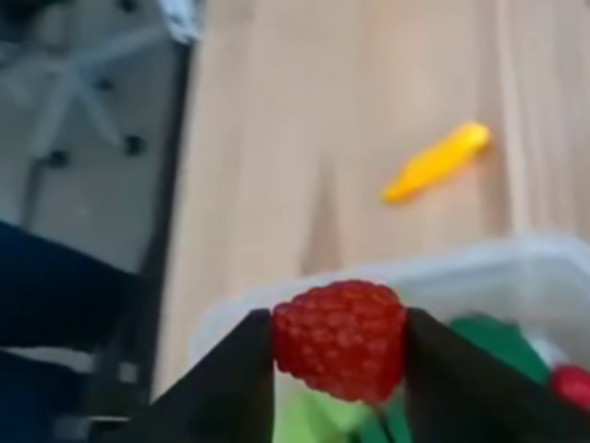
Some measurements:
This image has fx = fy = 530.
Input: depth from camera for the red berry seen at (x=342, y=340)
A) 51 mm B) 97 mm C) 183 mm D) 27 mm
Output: B
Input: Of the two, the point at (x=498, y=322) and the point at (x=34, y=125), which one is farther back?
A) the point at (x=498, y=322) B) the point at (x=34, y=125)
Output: B
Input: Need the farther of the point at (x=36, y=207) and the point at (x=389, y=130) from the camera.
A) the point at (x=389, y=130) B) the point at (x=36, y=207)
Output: B
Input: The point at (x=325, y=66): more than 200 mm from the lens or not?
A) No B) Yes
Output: B
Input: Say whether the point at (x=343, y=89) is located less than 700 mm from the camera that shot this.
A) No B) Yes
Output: B
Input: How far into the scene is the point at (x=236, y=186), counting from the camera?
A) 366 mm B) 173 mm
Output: A
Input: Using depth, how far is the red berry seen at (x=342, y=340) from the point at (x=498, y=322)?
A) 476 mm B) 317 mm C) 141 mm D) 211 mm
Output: C
